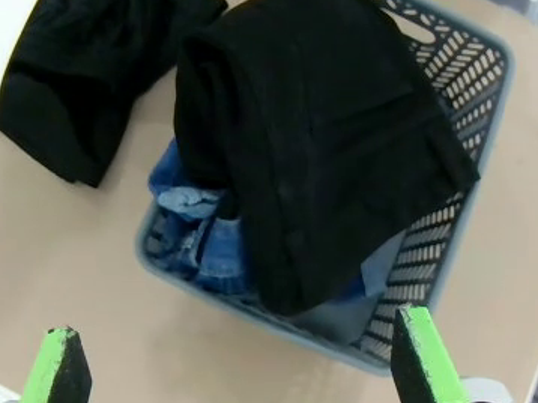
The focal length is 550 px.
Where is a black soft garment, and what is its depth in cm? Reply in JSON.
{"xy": [310, 115], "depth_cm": 36.8}
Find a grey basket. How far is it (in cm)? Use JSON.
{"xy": [466, 62], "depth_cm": 48.4}
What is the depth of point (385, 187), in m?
0.398
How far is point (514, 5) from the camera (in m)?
1.626
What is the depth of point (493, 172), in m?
0.549
